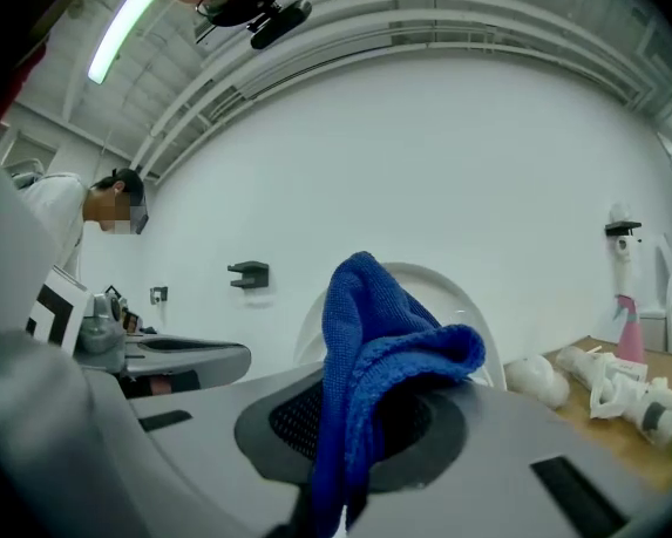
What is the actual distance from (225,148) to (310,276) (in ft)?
4.786

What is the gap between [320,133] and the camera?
2.803ft

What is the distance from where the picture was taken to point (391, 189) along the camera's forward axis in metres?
0.650

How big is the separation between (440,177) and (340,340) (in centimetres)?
76.3

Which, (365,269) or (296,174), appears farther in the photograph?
(296,174)

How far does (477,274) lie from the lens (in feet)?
1.606

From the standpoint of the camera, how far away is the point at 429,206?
58.5cm

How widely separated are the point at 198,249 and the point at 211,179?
23.13 inches

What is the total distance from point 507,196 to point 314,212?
0.802m

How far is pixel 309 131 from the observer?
2.923ft

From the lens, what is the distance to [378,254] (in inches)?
24.56

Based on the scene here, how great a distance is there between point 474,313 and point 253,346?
0.859m

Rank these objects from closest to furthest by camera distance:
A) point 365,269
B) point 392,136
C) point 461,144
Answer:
point 365,269, point 461,144, point 392,136

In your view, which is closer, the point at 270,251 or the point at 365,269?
the point at 365,269

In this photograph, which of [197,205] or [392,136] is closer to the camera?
[392,136]

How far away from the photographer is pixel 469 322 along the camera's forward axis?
9.05 inches

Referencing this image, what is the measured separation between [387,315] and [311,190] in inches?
32.09

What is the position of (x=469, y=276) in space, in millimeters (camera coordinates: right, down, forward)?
(450, 23, 500)

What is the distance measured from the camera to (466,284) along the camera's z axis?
500 mm

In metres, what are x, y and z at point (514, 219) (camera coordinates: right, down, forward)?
(0.658, -0.190, 0.459)

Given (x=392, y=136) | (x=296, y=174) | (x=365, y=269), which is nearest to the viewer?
(x=365, y=269)

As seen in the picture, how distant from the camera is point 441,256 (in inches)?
21.44

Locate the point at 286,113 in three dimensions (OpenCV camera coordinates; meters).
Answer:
(-0.381, -1.126, 1.033)
